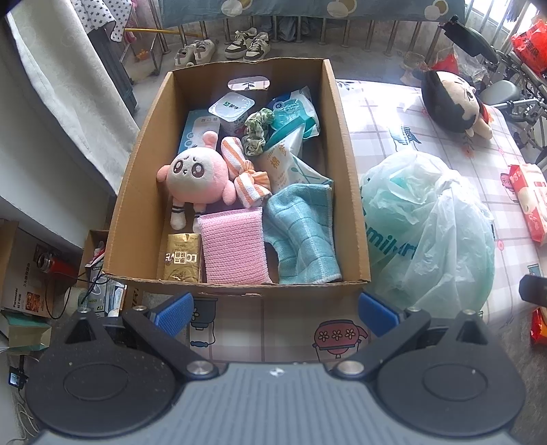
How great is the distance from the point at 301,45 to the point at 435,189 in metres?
1.563

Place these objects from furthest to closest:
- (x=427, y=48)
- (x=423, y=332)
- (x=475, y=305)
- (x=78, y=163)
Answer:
(x=427, y=48) → (x=78, y=163) → (x=475, y=305) → (x=423, y=332)

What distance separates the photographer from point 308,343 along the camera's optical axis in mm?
276

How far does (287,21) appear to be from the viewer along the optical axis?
45.76 inches

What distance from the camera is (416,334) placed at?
0.073 meters

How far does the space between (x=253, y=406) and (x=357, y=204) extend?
0.211 m

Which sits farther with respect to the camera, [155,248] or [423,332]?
[155,248]

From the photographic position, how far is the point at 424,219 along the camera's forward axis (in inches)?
8.26

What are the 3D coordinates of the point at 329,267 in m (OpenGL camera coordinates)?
(0.056, -0.036, -0.257)

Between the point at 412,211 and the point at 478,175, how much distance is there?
353 mm

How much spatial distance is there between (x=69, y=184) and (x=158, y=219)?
1.918ft

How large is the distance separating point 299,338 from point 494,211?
436 millimetres

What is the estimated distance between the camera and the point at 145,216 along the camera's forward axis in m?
0.301

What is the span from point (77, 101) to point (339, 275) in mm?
829

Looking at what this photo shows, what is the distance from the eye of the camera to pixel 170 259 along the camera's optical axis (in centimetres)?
30.9

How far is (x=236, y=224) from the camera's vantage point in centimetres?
30.7

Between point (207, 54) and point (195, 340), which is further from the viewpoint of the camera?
point (207, 54)

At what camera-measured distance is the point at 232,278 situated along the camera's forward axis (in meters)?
0.296

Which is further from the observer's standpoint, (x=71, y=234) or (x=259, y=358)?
(x=71, y=234)

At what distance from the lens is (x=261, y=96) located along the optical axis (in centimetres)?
40.3

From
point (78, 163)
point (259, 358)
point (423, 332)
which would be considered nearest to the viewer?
point (423, 332)

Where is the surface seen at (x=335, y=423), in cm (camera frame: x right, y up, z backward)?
(1.2, -3.9, -4.0)

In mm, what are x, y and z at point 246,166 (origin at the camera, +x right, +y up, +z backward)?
(-40, 91, -346)
